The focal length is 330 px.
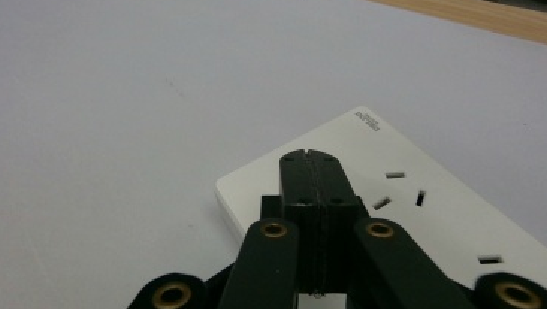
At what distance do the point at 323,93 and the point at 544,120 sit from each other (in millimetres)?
125

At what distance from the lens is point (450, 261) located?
10.9cm

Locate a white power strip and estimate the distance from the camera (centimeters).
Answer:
(440, 224), 11.8 centimeters

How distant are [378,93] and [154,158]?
0.140 metres

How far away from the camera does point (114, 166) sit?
17.9 cm

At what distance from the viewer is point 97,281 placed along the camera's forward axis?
137mm

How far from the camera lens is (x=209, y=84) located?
221mm

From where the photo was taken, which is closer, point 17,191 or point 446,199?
point 446,199

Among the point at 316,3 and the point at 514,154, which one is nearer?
the point at 514,154

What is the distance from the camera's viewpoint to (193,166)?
6.88 inches

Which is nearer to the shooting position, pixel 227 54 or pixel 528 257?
pixel 528 257

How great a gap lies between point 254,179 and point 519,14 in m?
0.313

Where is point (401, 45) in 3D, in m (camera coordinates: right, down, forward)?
(0.094, -0.080, 0.236)

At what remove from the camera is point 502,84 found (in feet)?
0.660

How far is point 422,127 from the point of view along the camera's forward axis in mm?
182

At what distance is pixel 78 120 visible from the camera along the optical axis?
0.206m

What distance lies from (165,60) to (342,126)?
0.510 ft

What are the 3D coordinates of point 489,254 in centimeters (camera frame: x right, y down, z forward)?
(7.4, 3.4, 10.9)
